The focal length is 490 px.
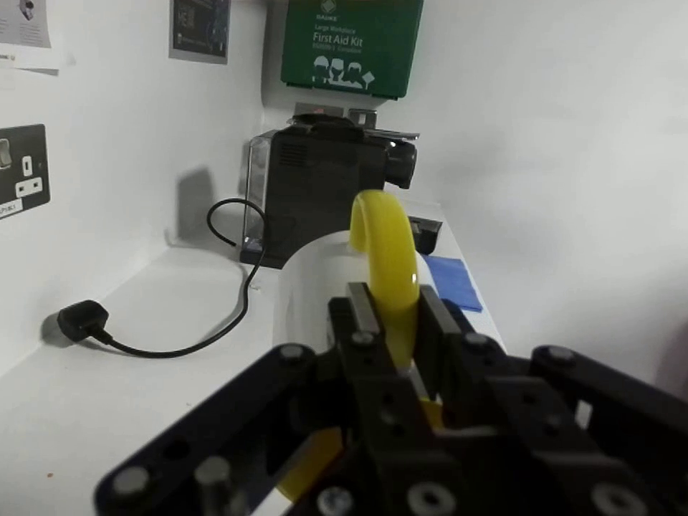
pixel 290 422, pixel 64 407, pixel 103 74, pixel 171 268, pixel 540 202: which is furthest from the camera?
pixel 540 202

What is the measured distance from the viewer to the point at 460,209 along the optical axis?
150.2 centimetres

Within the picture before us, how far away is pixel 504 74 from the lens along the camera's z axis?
4.479 ft

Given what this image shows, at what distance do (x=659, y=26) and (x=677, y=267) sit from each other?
2.157 ft

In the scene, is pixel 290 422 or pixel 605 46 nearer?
pixel 290 422

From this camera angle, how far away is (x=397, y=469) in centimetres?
7.9

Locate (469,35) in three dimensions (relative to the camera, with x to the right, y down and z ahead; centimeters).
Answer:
(32.8, -59.0, 134.1)

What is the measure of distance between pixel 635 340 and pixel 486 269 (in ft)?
1.645

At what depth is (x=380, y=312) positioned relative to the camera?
6.18 inches

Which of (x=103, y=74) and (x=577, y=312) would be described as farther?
(x=577, y=312)

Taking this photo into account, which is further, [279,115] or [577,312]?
[577,312]

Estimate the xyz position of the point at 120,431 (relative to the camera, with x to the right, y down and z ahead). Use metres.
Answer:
(-0.208, 0.162, 0.438)

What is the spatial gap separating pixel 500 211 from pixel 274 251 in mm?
866

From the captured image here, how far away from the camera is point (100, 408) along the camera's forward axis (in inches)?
18.22

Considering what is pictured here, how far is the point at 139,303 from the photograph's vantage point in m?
0.669

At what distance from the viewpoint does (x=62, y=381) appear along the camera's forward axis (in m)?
0.488

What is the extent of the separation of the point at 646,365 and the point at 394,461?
181.8 cm

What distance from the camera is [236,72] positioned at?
1.144 m

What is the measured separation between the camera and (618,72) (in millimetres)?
1345

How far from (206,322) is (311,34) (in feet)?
3.110

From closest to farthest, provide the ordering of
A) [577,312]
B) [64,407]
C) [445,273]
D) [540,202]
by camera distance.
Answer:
1. [64,407]
2. [445,273]
3. [540,202]
4. [577,312]

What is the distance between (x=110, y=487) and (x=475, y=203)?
1488 mm

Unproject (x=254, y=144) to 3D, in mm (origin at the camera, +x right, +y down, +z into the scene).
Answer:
(-149, -188, 802)
